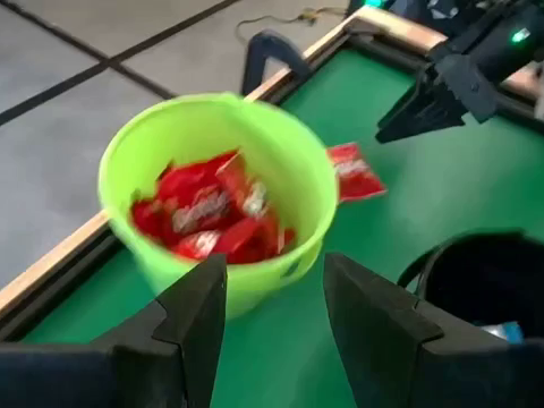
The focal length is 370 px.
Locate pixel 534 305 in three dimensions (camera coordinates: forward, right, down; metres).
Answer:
(0.261, 0.179, 0.069)

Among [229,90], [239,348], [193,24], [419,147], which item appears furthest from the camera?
[193,24]

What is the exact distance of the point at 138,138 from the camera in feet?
0.817

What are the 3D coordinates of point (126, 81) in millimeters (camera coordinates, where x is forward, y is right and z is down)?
(1817, -741, -625)

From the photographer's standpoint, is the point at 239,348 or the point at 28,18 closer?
the point at 239,348

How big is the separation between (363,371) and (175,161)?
243 millimetres

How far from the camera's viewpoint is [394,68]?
568 millimetres

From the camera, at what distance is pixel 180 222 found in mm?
276

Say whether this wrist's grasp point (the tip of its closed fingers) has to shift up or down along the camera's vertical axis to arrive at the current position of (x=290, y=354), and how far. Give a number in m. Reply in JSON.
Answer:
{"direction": "down", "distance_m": 0.095}

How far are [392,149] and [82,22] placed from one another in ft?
7.649

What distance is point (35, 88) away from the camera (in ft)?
5.479

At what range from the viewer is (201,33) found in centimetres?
224.3

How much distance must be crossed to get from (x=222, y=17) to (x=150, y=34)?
1.735ft

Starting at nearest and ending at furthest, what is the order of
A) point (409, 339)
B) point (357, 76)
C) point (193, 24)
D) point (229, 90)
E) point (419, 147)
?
point (409, 339) → point (419, 147) → point (357, 76) → point (229, 90) → point (193, 24)

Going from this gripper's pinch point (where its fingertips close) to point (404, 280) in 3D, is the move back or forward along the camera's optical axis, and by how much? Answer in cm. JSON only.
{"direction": "forward", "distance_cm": 12.6}

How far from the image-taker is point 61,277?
270 mm

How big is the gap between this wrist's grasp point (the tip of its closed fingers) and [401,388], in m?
0.050

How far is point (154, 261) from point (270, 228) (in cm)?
8.6

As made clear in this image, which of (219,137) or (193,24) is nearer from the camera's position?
(219,137)

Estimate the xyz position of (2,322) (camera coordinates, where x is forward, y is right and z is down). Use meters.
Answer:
(0.244, -0.191, 0.084)

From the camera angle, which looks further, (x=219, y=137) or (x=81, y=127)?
(x=81, y=127)

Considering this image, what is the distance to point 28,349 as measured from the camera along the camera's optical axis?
0.108ft

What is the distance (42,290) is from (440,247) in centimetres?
27.9

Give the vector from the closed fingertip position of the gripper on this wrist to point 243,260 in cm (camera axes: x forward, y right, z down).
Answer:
(12.3, -2.1, 1.6)

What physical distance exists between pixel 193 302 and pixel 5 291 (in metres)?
0.272

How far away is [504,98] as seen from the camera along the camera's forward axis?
550 millimetres

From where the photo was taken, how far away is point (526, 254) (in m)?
0.244
